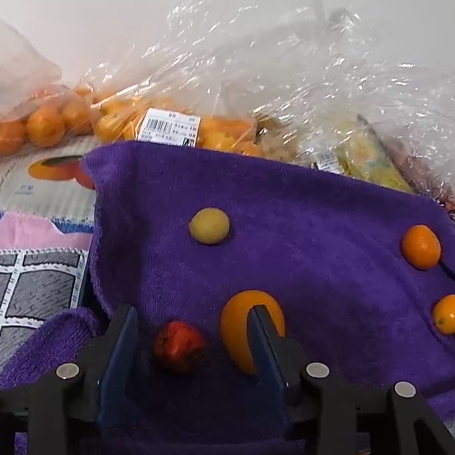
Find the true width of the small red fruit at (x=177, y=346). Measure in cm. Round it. 2 centimeters.
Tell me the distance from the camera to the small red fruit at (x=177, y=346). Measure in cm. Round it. 13 centimeters.
